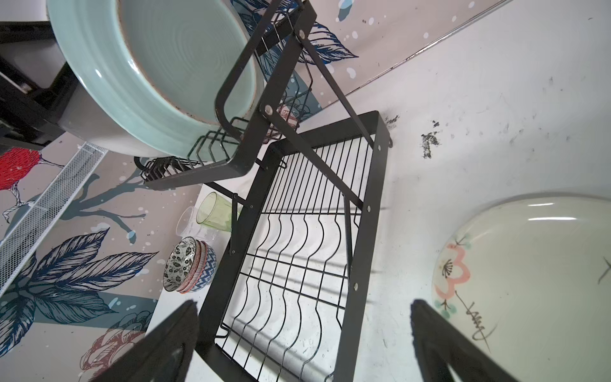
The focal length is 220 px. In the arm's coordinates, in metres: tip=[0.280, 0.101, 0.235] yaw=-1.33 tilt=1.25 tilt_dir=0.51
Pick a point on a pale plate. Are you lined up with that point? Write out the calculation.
Pale plate: pixel (529, 281)
Going straight down, the gripper lands at: (431, 347)
Offset right in the picture ≈ 0.104 m
Offset up in the picture ≈ 0.041 m
Picture right, in the arm's axes = (cos(yaw), sin(yaw)) = (cos(-1.33), sin(-1.33)) = (0.238, -0.971)
Picture up, in the arm's axes = (-sin(yaw), cos(yaw)) = (0.971, 0.238)
Move = offset right × picture right + offset up × picture up = 0.104 × (0.238, -0.971) + 0.041 × (0.971, 0.238) = (0.065, -0.091) m
Target = tip + move = (0.280, 0.101) + (0.065, -0.091) = (0.345, 0.010) m
Length of the move = √(0.065² + (-0.091)²) = 0.112 m
Lined up (within 0.02 m)? 0.112 ≥ 0.02, so no
